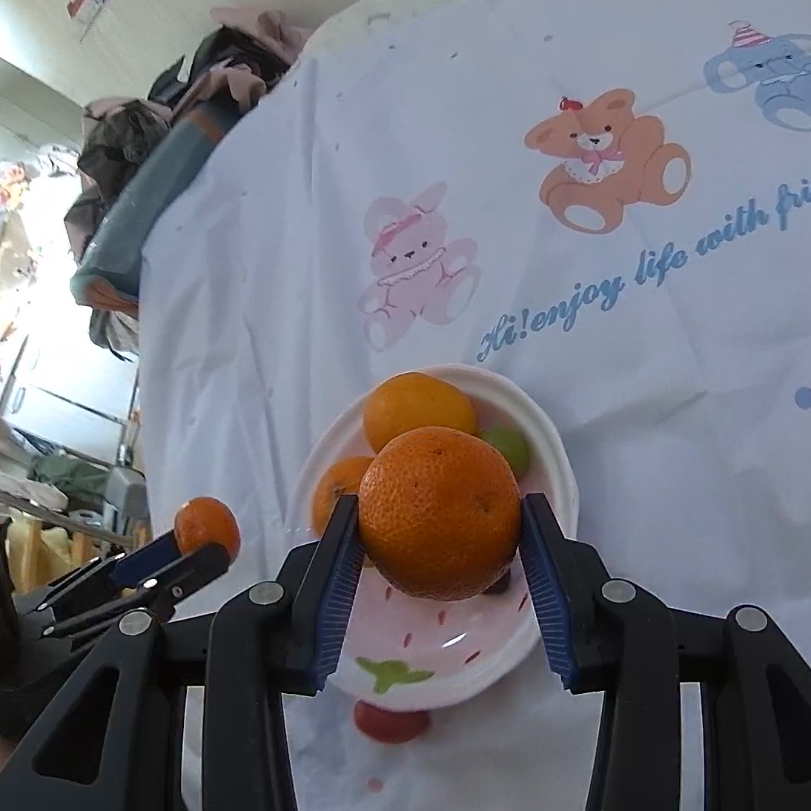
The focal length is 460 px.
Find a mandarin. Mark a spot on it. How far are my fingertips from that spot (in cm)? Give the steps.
Where the fingertips would meet: pixel (445, 516), depth ≈ 12.9 cm
Mandarin: pixel (437, 498), depth ≈ 10.1 cm
Forward = object depth − fingertip depth = 10.1 − 12.9 = -2.8 cm
Right of the fingertips ≈ -0.2 cm
Down from the fingertips ≈ -1.2 cm
Total distance = √(forward² + right² + down²) = √((-2.8)² + (-0.2)² + (-1.2)²) = 3.1 cm
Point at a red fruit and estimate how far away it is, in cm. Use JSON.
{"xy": [375, 722], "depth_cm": 19.1}
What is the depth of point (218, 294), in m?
0.48
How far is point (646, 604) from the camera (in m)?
0.07
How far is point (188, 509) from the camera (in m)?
0.21
